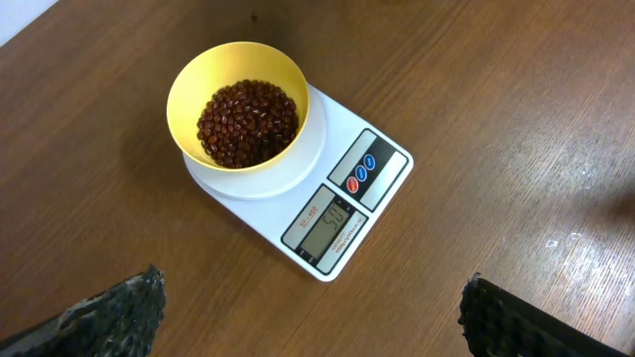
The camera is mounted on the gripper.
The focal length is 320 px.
Check: the display at pixel (333, 218) lies to the left of the end effector? (Y/N) -> N
Q: fingertip offset to the yellow bowl at pixel (239, 60) in gripper frame? -> 2.9 inches left, then 1.6 inches up, then 9.6 inches forward
Estimate how far the white scale at pixel (312, 201) sits to the left or right of the gripper tips. -> 0.2 inches left
